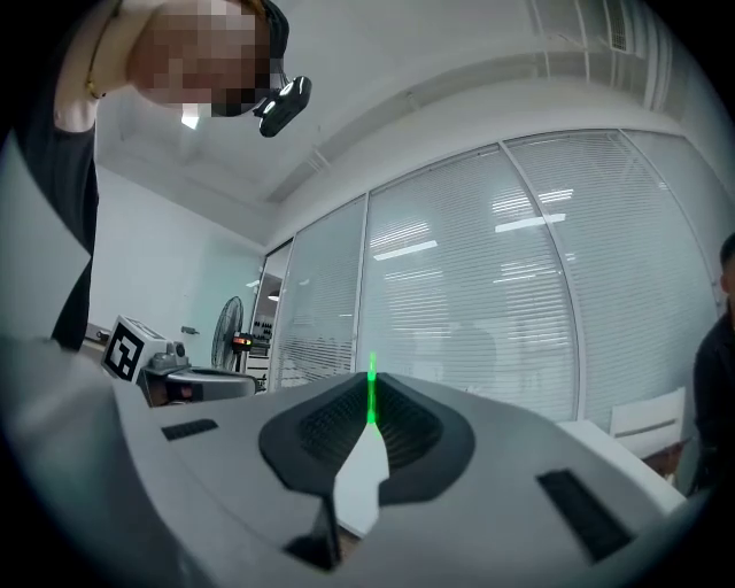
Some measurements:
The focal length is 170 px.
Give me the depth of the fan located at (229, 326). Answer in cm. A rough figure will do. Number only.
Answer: 110
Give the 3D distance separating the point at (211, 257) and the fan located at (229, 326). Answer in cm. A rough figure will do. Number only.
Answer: 141
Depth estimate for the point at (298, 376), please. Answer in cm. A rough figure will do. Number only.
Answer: 119
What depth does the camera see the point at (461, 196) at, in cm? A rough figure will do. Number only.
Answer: 88
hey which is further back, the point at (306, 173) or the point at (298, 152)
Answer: point at (306, 173)
